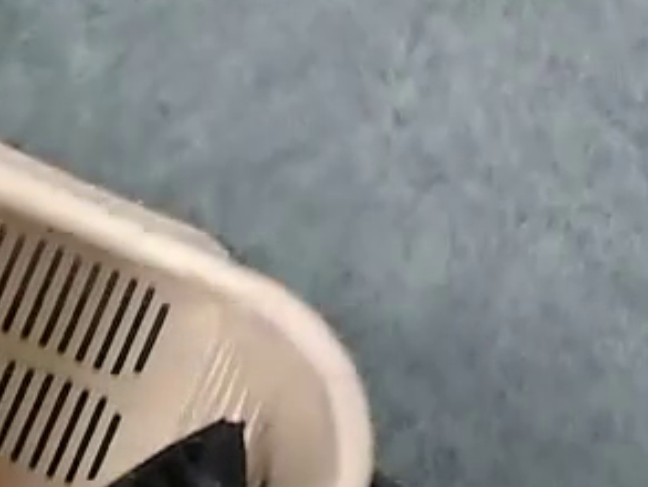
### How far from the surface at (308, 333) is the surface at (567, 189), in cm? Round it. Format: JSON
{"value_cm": 21}

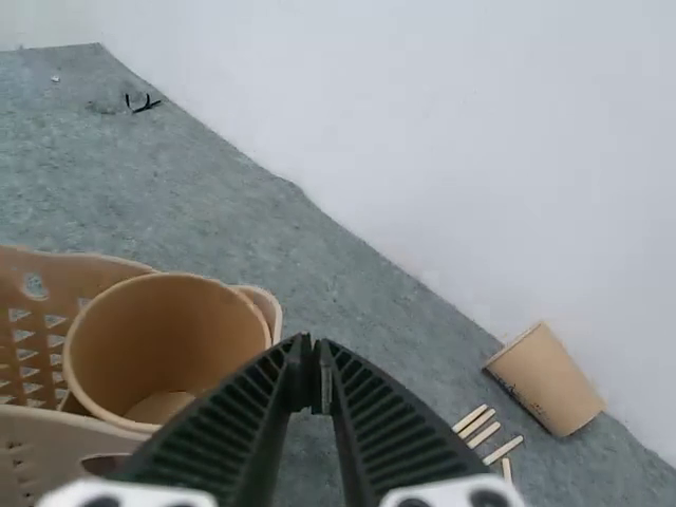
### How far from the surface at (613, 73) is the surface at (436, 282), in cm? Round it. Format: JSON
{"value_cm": 27}

